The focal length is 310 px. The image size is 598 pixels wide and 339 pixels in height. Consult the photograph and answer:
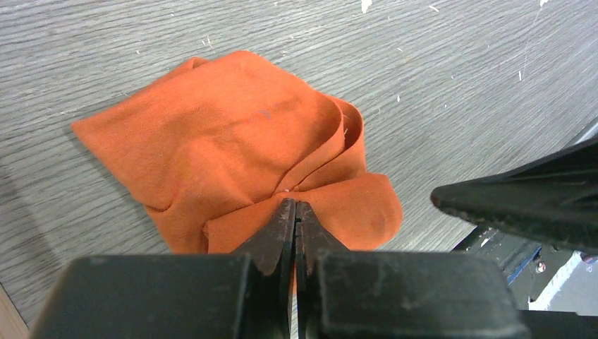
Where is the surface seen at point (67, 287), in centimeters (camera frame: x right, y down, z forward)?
(-2.5, 1.2, 3.2)

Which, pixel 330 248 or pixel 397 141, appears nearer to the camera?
pixel 330 248

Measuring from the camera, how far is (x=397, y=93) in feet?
0.673

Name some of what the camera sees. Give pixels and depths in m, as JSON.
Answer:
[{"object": "rust-orange underwear", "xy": [233, 141], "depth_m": 0.147}]

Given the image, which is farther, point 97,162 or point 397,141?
point 397,141

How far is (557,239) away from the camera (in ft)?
0.275

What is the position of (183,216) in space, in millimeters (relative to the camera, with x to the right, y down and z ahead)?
(-52, 20, 136)

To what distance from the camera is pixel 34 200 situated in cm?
11.6

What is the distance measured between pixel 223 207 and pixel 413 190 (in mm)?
138

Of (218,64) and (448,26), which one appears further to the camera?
(448,26)

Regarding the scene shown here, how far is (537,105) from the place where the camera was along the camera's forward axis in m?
0.297

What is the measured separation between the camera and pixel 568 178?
103 millimetres

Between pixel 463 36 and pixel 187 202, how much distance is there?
0.782 ft

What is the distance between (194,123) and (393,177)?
0.134m

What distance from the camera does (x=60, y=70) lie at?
0.118 m

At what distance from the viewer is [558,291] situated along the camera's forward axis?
1.063ft

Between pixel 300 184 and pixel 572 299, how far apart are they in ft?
1.262

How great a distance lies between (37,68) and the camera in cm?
11.5
